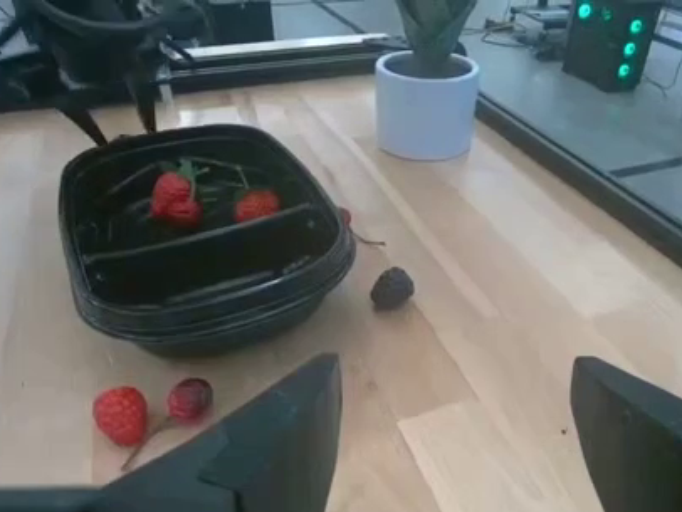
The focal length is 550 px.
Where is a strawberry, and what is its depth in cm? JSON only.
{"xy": [120, 410], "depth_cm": 25.7}
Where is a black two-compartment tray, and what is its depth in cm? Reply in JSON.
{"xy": [205, 313], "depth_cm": 26.8}
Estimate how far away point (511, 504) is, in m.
0.245
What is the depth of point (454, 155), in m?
0.523
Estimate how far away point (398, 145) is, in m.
0.511
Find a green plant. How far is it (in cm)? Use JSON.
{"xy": [444, 27], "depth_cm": 45.9}
